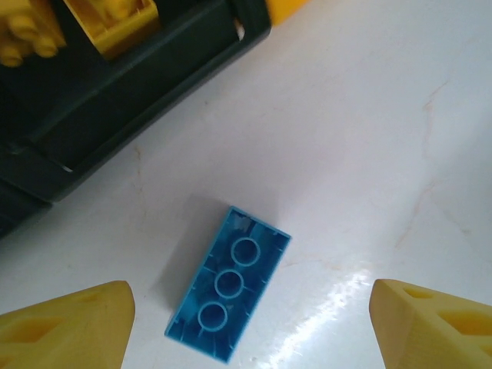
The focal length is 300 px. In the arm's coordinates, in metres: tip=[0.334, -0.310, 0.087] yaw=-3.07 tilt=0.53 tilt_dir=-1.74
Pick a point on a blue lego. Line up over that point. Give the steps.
Blue lego: pixel (211, 319)
Where the gripper would land: (238, 268)
Error right in the picture ≈ -0.013 m
Error up in the picture ≈ -0.022 m
Picture right, in the arm's axes = (cos(yaw), sin(yaw)) = (cos(-3.07), sin(-3.07)) = (-0.997, -0.072)
Picture up, in the arm's axes = (-sin(yaw), cos(yaw)) = (0.072, -0.997)
Move = error right * picture right + error up * picture up = -0.013 * (-0.997, -0.072) + (-0.022) * (0.072, -0.997) = (0.011, 0.023) m
Target = tip + move = (0.334, -0.310) + (0.011, 0.023) = (0.345, -0.287) m
Distance to move = sqrt(0.011^2 + 0.023^2) = 0.025 m
Lined up to begin with (within 0.02 m)? 0.025 >= 0.02, so no
